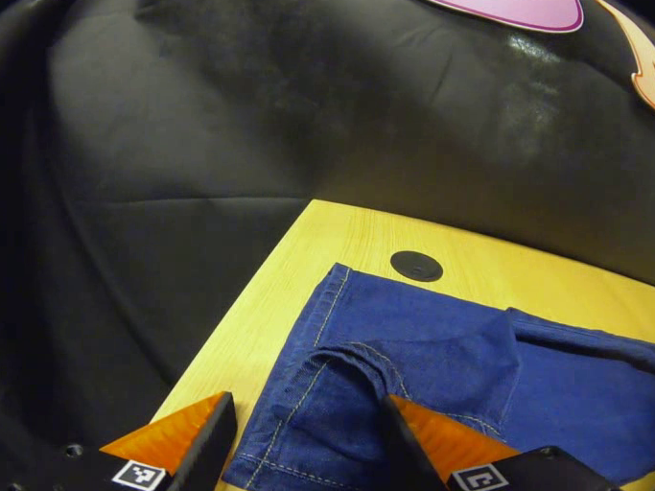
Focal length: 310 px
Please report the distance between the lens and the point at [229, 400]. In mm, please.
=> 123 millimetres.
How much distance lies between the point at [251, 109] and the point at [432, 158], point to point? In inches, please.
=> Best guess: 9.1 inches.
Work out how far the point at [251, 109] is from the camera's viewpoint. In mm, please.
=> I'd estimate 340 millimetres.
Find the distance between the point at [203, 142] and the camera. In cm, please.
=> Depth: 35.4 centimetres.
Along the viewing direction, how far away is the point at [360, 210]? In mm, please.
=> Looks like 411 millimetres.
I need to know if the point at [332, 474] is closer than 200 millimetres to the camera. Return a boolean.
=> True
